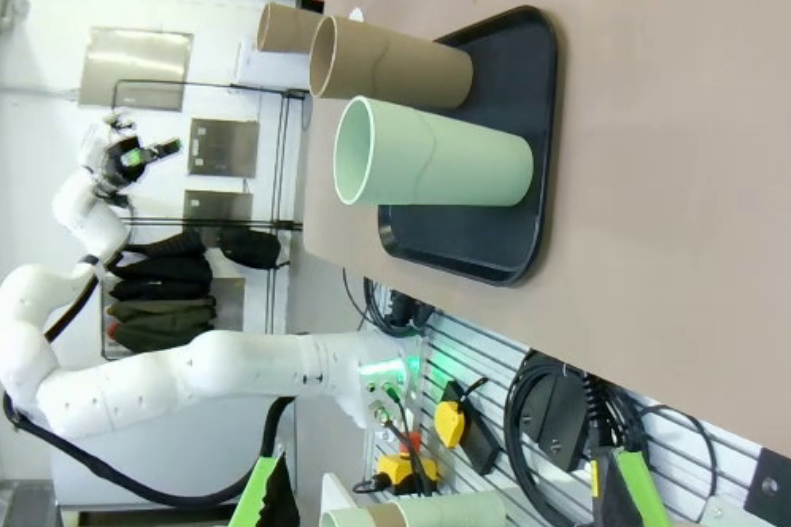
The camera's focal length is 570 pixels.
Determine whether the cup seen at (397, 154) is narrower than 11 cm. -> Yep
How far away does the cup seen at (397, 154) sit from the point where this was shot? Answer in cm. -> About 42 cm.
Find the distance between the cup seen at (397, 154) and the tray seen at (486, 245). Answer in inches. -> 7 in or so.
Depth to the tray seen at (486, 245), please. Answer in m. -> 0.56 m or so.
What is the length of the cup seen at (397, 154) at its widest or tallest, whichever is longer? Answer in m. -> It comes to about 0.17 m.
